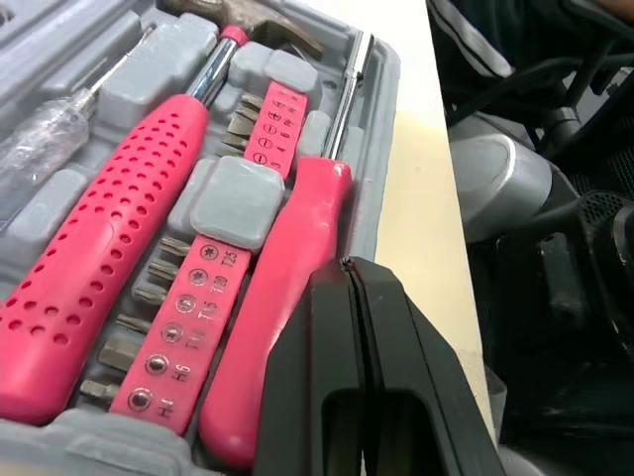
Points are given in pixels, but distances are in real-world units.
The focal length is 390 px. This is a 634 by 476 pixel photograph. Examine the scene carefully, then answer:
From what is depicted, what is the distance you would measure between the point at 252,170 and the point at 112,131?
0.165 ft

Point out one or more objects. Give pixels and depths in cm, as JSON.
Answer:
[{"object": "tool case", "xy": [374, 129], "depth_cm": 15.2}, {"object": "hammer", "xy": [119, 218], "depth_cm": 10.4}]

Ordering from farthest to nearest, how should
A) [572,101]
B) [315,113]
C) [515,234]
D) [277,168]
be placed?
[572,101], [515,234], [315,113], [277,168]

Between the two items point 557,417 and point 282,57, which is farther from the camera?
point 557,417

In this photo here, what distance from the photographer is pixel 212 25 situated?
0.160m

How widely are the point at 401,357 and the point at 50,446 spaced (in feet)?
0.211

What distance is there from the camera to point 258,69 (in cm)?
15.2

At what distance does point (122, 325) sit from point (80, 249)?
2.2 cm

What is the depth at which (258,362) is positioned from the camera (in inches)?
3.52

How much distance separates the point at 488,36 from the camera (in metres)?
0.689

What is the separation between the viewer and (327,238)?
4.46 inches

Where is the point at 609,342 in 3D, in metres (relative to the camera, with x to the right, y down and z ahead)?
(0.133, 0.046, 0.175)

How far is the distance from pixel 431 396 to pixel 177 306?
65 mm

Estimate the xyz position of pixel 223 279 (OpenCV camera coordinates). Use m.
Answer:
(-0.025, 0.010, 0.105)

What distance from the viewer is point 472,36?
689mm

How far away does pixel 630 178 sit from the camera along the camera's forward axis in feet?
1.641

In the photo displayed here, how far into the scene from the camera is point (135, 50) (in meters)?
0.144
